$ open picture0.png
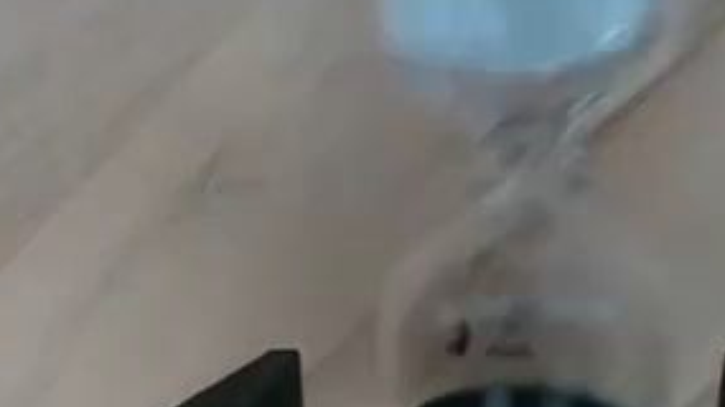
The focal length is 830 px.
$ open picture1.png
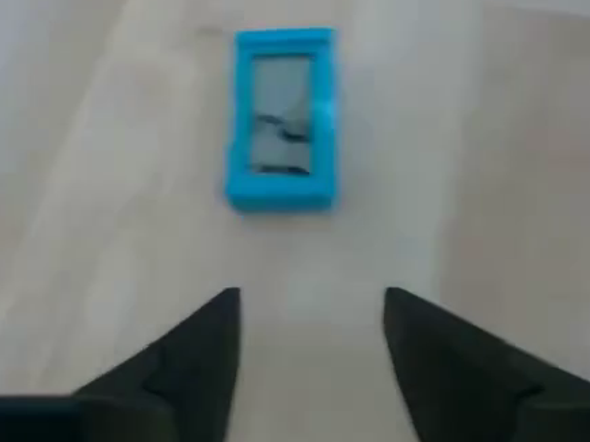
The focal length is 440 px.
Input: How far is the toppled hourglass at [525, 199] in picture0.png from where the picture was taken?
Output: The picture puts the toppled hourglass at [525, 199] in picture0.png at a depth of 119 mm.
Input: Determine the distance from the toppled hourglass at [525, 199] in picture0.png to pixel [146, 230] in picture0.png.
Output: The straight-line distance between the toppled hourglass at [525, 199] in picture0.png and pixel [146, 230] in picture0.png is 57 mm.
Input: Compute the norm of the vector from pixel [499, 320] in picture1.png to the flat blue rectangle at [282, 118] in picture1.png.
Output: The flat blue rectangle at [282, 118] in picture1.png lies at a distance from pixel [499, 320] in picture1.png of about 88 mm.
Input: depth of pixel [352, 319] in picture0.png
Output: Pixel [352, 319] in picture0.png appears at a camera distance of 126 mm.
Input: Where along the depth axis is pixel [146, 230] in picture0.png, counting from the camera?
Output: The depth at pixel [146, 230] in picture0.png is 127 mm.
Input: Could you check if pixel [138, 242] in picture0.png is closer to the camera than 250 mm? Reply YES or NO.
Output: YES.
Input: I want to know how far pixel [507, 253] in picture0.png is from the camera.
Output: The distance from the camera to pixel [507, 253] in picture0.png is 121 mm.
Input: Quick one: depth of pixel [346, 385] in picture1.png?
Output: The distance between the lens and pixel [346, 385] in picture1.png is 126 mm.
